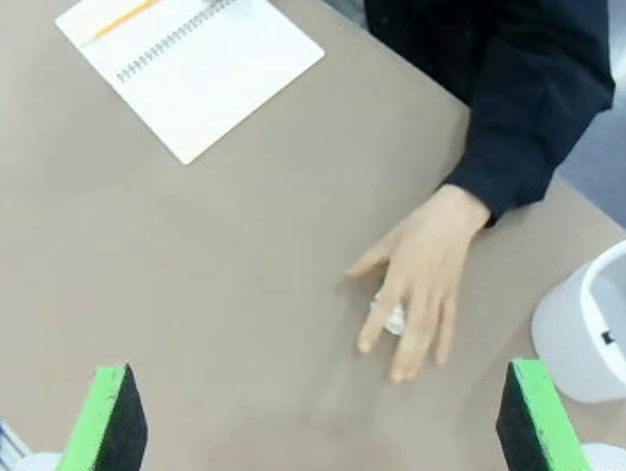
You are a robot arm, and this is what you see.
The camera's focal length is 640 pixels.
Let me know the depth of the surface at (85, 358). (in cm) Estimated at 61.7 centimeters.
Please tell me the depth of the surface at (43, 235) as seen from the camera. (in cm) 65.7 centimeters.
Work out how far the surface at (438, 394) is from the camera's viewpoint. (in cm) The camera is 60.8 centimeters from the surface at (438, 394).
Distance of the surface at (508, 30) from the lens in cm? 65.5 centimeters or so.
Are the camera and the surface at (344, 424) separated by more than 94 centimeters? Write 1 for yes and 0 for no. 0
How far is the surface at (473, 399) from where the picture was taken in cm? Roughly 60.6 centimeters from the viewpoint.
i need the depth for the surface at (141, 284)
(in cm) It's 64.1 centimeters away.
